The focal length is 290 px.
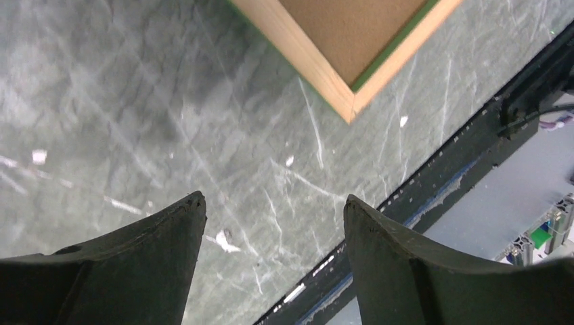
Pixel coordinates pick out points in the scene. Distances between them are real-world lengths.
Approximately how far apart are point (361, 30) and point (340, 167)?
0.11 m

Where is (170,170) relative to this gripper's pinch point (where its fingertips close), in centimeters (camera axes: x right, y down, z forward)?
(-6.3, -1.3, 2.6)

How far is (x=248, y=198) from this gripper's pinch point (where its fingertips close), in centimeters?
7.0

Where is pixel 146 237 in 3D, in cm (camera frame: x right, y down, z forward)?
(-4.2, 2.2, 8.7)

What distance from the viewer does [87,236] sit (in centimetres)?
17.5

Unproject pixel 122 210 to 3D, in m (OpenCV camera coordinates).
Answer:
(-0.099, 0.028, 0.176)

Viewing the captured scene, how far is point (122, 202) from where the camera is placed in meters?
0.17

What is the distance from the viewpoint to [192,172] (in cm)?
18.3

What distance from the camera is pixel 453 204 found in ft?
1.22

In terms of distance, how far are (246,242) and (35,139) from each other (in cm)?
15.6

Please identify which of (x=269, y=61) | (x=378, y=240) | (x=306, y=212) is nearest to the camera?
(x=378, y=240)

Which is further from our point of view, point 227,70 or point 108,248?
point 227,70

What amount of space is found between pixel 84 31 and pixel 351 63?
0.442 ft

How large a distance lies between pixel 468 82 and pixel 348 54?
0.500 feet

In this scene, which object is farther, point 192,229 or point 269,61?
point 269,61

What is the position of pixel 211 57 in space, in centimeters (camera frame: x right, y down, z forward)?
(-3.9, -5.5, 15.0)

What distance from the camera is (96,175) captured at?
0.16 m

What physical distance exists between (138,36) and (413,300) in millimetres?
146

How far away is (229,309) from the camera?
28.7 centimetres

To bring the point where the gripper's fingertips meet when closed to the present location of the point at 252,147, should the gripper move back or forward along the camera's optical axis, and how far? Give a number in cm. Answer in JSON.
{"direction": "forward", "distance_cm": 4.4}

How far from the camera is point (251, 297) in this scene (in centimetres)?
29.2

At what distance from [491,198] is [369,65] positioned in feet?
1.21

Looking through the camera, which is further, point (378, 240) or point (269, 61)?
point (269, 61)

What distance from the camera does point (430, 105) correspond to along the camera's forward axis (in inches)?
9.81

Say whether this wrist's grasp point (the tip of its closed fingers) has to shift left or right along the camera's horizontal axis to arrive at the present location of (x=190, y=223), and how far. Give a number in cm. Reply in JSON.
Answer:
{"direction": "left", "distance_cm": 3.5}

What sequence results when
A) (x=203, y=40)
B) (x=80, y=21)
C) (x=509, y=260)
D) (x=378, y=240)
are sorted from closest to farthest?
(x=378, y=240), (x=80, y=21), (x=203, y=40), (x=509, y=260)

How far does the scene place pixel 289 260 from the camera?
286mm
